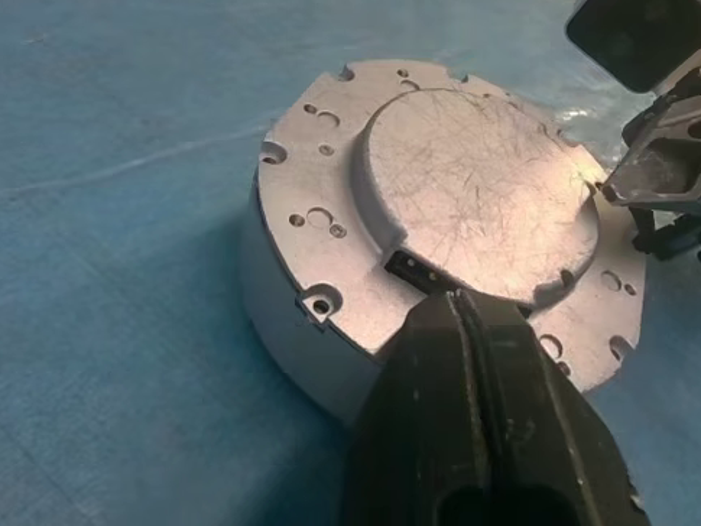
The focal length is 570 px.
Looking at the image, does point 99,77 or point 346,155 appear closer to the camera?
point 346,155

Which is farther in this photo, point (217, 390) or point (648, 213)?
point (648, 213)

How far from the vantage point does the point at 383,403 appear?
0.07 m

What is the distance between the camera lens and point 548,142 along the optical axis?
0.14 metres

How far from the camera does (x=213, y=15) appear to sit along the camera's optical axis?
0.753ft

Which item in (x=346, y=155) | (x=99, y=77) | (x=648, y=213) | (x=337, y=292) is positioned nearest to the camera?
(x=337, y=292)

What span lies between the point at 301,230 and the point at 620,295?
71 millimetres

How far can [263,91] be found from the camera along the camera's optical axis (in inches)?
7.99

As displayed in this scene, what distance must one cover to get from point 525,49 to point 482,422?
0.984 ft

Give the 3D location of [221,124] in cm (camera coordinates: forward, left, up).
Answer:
(18.3, 4.0, 4.4)

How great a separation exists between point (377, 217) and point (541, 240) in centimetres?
3.5

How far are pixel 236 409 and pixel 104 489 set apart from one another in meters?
0.03

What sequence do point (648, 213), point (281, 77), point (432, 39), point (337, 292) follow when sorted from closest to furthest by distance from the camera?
point (337, 292) → point (648, 213) → point (281, 77) → point (432, 39)

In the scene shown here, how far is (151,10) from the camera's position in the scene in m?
0.22

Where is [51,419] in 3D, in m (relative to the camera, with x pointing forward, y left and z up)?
(0.108, 0.054, -0.029)

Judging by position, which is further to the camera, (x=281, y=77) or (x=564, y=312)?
(x=281, y=77)

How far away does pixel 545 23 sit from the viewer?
0.36 metres

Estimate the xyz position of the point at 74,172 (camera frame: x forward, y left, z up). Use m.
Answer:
(0.151, 0.070, 0.023)

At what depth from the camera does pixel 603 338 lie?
0.11m

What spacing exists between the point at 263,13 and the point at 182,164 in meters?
0.11

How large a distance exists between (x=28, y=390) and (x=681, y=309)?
0.19 metres

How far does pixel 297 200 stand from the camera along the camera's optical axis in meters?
0.11

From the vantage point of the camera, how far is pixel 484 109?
0.447 feet
